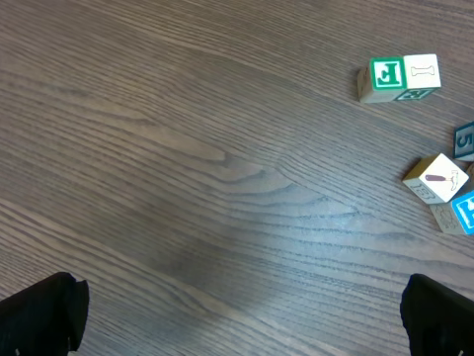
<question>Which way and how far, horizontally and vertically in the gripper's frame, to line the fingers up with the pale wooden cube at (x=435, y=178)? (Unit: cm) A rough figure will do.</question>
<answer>right by 17, down by 4</answer>
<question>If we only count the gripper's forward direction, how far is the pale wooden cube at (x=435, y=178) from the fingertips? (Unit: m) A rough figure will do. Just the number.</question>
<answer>0.17</answer>
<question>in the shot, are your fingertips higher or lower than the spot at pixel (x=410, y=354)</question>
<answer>higher</answer>
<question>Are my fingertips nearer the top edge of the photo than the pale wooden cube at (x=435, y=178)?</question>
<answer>no</answer>
